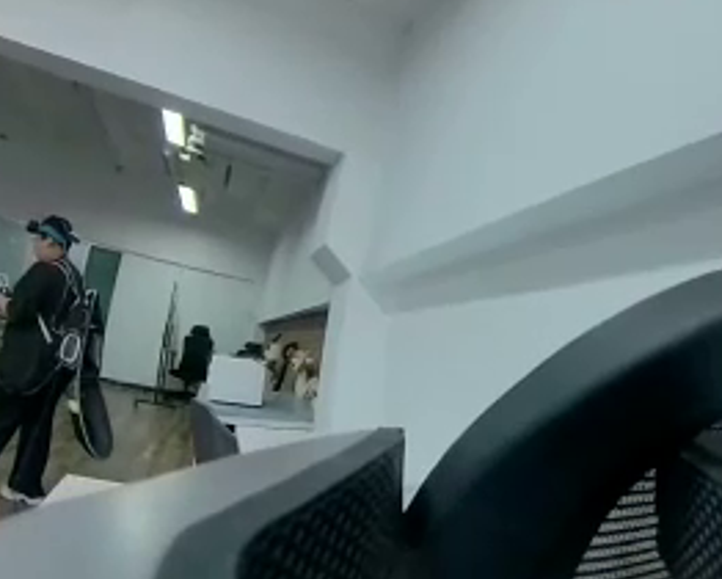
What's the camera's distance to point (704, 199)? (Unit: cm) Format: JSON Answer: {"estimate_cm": 58.2}
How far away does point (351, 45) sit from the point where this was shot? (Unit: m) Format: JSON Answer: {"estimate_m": 2.331}
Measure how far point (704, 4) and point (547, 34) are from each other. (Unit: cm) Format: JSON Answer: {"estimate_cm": 52.8}
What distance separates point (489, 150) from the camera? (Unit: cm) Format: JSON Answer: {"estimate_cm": 110.7}
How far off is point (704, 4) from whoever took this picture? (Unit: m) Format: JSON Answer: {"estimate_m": 0.461}
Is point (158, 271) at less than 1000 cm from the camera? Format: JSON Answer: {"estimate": true}
